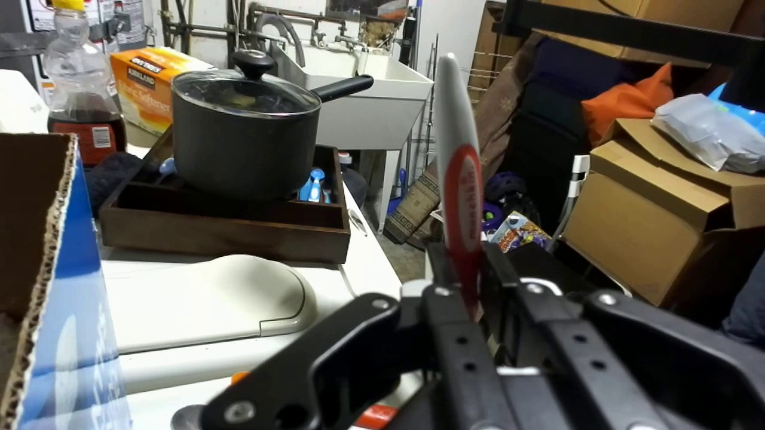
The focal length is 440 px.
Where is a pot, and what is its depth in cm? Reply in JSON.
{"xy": [245, 114], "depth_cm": 51.5}
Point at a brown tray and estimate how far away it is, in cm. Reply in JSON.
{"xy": [160, 217], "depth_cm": 51.8}
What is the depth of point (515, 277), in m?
0.137
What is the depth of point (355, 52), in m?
2.285
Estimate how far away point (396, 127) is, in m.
2.191
